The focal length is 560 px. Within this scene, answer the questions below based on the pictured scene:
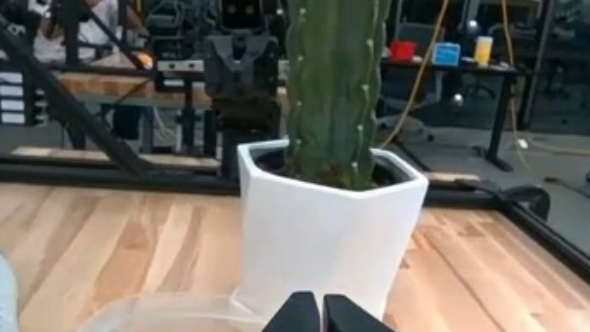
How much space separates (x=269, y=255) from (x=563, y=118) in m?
5.22

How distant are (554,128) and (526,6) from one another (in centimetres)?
107.8

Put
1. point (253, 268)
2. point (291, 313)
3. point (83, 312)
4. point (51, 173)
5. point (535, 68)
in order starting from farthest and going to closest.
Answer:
point (535, 68) → point (51, 173) → point (83, 312) → point (253, 268) → point (291, 313)

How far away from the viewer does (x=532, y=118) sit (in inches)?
197.84

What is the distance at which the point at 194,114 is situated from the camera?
70.39 inches

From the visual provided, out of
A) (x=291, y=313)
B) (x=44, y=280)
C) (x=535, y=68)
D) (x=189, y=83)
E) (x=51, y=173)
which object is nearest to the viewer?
(x=291, y=313)

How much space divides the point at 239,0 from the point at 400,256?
0.30 meters

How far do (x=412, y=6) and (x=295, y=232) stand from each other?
15.198ft

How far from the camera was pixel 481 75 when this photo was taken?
14.979ft

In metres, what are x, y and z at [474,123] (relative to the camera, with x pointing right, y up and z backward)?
(1.615, 0.371, -5.180)

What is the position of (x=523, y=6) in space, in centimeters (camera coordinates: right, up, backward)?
(187.4, 130.4, -482.1)

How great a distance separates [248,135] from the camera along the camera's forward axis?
0.74m

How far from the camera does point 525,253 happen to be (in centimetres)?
65.3

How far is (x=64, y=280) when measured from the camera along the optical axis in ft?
1.61

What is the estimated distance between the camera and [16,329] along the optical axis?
38.7 centimetres

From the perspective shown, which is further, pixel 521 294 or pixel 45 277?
pixel 521 294

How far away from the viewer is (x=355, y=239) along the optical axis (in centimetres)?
39.8

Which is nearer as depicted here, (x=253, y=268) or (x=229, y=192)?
(x=253, y=268)

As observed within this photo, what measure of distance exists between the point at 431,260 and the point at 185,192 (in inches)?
13.29

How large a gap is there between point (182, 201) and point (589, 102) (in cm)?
507.2

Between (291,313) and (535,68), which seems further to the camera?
(535,68)

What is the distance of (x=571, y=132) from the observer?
16.587 ft

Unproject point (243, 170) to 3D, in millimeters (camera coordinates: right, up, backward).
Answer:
(-37, -4, -400)
